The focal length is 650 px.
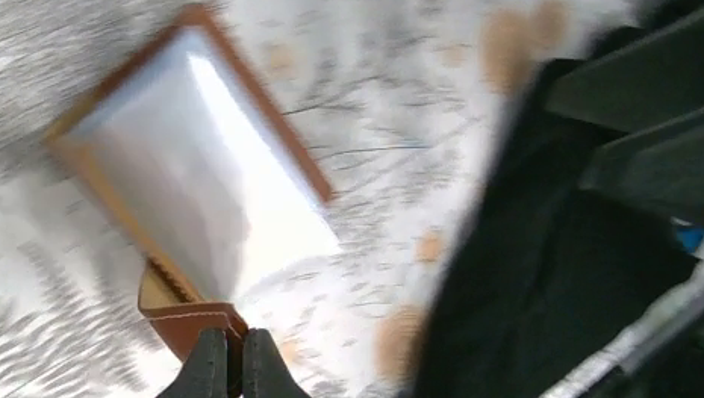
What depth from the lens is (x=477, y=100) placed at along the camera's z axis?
1.222 feet

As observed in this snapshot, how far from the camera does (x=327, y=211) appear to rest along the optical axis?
0.31 metres

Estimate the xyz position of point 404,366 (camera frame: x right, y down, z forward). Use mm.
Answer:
(28, 90, 350)

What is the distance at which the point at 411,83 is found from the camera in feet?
1.11

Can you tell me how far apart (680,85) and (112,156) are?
0.22m

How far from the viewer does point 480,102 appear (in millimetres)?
374

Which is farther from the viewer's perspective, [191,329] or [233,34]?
[233,34]

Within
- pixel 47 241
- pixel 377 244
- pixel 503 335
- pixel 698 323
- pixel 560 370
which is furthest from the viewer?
pixel 698 323

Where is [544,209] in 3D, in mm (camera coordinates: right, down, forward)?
(104, 7, 379)

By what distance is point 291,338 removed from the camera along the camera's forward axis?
30.1 cm

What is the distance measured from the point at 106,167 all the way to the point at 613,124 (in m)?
0.20

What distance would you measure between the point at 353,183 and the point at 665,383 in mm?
330

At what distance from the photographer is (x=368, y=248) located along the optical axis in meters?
0.33

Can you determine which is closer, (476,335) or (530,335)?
(476,335)

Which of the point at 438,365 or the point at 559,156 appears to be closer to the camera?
the point at 438,365

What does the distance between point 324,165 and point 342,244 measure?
40 mm

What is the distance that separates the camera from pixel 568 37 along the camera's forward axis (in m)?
0.42

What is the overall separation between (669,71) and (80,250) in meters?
0.24

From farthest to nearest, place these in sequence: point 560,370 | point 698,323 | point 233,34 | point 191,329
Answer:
1. point 698,323
2. point 560,370
3. point 233,34
4. point 191,329

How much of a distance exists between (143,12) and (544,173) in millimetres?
237

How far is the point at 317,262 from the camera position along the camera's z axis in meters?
0.31

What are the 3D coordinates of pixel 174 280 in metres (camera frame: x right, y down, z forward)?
(-0.070, 0.032, 0.249)

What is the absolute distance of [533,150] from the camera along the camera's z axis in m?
0.38
